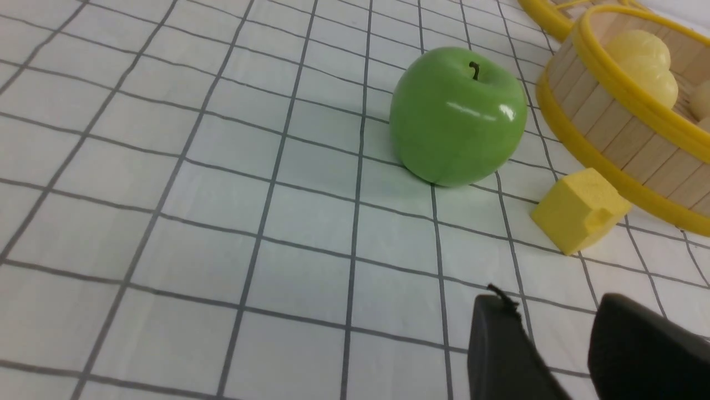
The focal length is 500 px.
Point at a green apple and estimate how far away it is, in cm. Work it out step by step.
Position in the image: (457, 109)
Edge pixels: (422, 178), (488, 59)
Size in the image = sqrt((488 - 422)**2 + (178 - 59)**2) = 136 px
Physical size ~ 7.7 cm
Distance from the camera = focal length * physical size / size in the image = 500 * 7.7 / 136 = 28.3 cm
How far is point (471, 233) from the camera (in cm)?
29.0
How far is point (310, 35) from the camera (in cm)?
38.5
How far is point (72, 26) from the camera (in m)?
0.307
